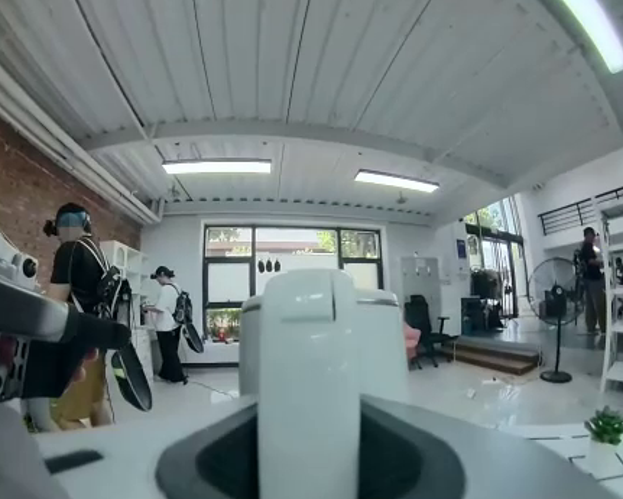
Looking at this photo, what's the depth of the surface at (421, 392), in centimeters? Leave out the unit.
187
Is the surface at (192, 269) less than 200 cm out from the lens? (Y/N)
N
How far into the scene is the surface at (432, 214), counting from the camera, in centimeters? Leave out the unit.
439
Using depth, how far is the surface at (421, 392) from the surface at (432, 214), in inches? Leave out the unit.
146
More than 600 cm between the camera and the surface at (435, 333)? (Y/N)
N
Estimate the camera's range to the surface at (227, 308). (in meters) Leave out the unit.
3.82
